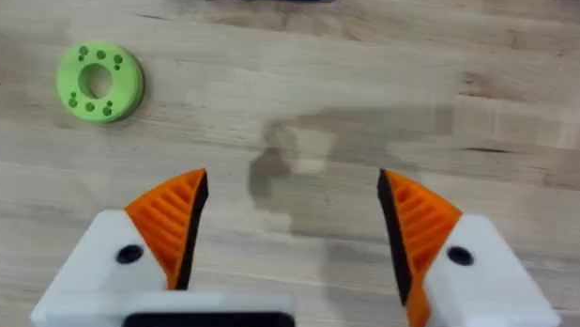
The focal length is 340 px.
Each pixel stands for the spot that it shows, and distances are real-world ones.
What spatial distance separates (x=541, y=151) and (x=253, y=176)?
332 millimetres

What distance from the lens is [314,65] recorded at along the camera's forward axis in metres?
0.387

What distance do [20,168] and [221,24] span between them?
287mm

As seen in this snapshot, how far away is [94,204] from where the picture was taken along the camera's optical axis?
40.2 centimetres

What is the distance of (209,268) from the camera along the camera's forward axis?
407 millimetres

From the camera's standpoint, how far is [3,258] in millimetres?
409

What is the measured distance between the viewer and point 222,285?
0.409m

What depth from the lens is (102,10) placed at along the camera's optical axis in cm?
38.3

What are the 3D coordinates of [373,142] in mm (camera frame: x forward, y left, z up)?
(394, -95, 24)

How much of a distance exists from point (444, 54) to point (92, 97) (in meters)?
0.397

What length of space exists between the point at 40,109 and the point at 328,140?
33.1 cm

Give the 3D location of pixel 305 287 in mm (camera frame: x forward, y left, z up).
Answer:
(408, -18, -146)

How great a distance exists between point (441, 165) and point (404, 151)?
1.79 inches

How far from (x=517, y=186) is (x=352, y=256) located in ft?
0.680

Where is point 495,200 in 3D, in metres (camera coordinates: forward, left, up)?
(0.398, -0.238, -0.043)

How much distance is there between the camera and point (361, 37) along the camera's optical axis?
0.384 m

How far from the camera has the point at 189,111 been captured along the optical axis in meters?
0.392

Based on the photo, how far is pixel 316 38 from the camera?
384 mm
